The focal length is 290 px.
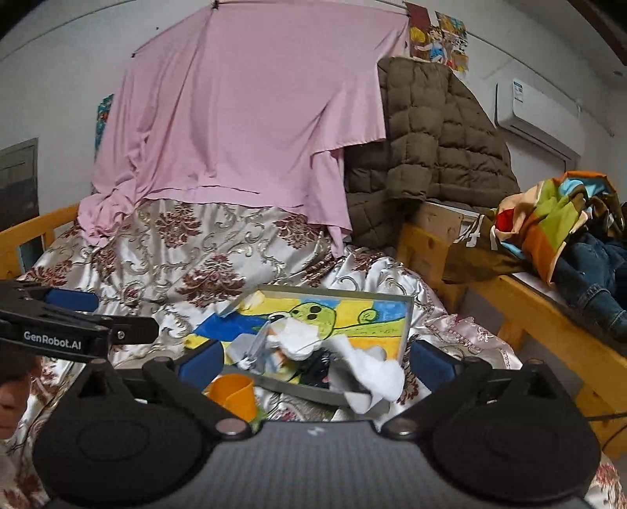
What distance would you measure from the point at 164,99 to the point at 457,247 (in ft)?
4.02

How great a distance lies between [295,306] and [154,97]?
3.634 ft

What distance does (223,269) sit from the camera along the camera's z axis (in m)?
0.69

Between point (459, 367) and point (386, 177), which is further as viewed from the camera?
point (386, 177)

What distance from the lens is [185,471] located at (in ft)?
0.13

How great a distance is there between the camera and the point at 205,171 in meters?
1.00

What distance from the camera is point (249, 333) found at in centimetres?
53.8

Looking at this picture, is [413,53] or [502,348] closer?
[502,348]

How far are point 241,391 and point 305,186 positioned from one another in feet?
2.99

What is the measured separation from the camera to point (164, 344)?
1.598ft

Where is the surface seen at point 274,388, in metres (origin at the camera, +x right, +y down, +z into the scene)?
(-0.060, 0.164, 0.383)

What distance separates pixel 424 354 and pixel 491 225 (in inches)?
17.62

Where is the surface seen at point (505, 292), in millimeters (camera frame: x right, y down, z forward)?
(307, 33, 406)

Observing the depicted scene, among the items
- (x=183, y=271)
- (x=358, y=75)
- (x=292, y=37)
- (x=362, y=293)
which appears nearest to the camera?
(x=362, y=293)

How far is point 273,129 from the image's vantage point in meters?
1.05

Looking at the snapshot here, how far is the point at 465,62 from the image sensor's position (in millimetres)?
1076

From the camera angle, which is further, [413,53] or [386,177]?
[413,53]

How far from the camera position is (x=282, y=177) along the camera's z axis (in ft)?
3.56

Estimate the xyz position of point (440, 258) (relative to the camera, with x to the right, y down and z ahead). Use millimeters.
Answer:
(271, -32, 605)

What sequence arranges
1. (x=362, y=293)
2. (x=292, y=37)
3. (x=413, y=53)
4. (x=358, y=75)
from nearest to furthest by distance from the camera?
(x=362, y=293), (x=358, y=75), (x=292, y=37), (x=413, y=53)

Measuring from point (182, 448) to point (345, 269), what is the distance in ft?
2.36

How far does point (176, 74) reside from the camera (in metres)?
0.92

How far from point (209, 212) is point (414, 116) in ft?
2.16
